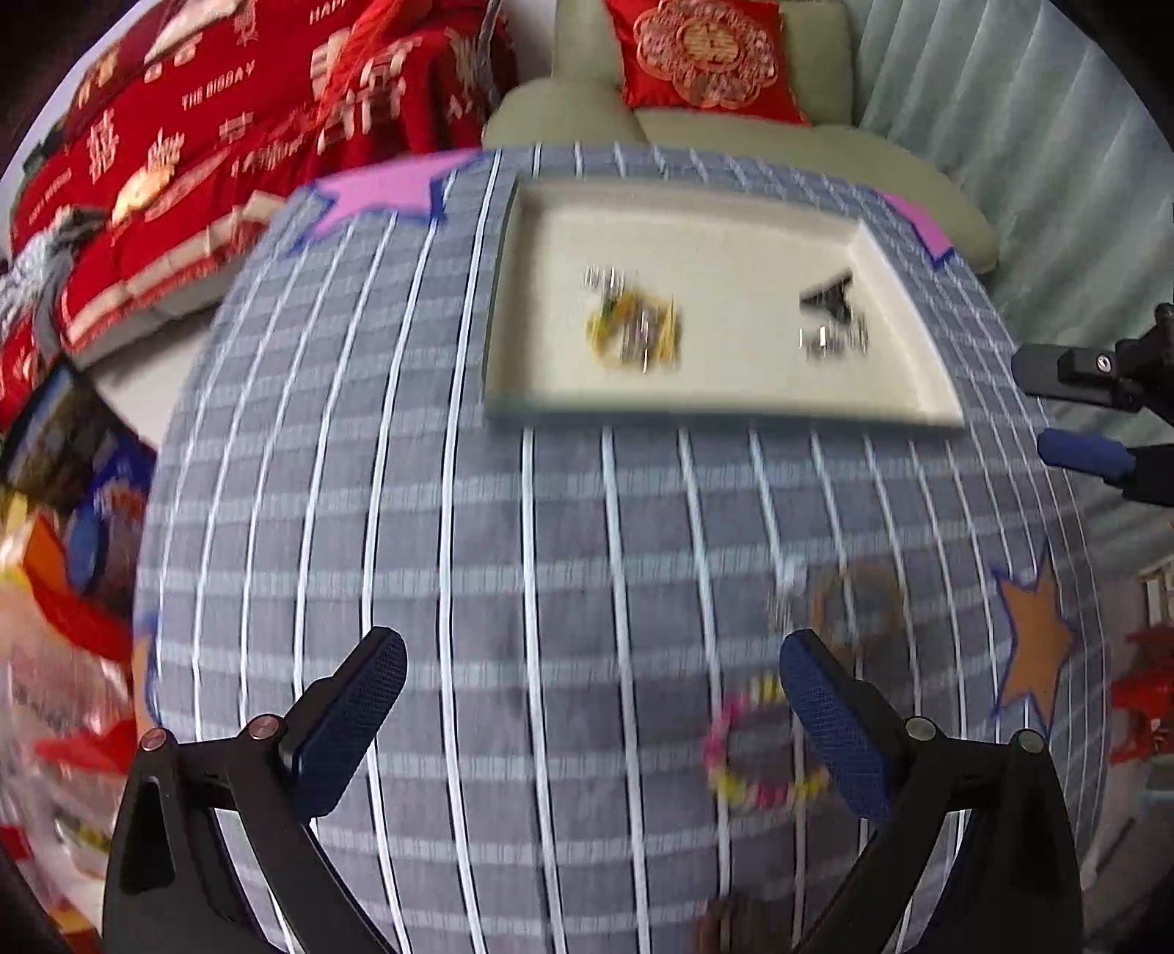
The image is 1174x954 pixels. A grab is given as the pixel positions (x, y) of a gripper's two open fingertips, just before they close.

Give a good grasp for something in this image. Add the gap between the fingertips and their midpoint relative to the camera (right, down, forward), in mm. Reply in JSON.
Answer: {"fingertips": [[813, 288], [843, 335]], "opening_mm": 45, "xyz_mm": [163, -133, 263]}

